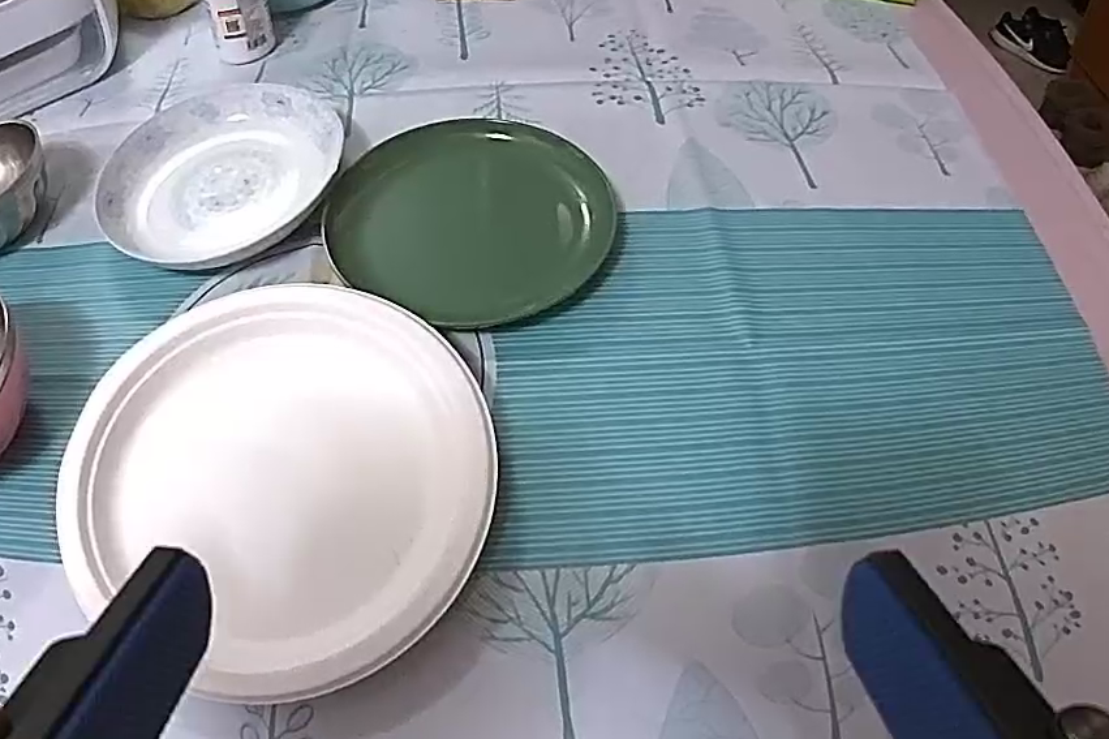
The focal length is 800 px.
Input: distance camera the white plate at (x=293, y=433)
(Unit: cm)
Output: Somewhere near 40.3 centimeters.
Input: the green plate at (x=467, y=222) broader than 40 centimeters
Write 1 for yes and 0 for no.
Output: 0
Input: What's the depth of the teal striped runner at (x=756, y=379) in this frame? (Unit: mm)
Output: It's about 422 millimeters away.
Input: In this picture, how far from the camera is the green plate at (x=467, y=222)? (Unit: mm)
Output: Estimated at 487 millimeters.
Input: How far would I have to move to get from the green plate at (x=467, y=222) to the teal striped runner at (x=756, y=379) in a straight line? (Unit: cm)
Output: About 19.8 centimeters.
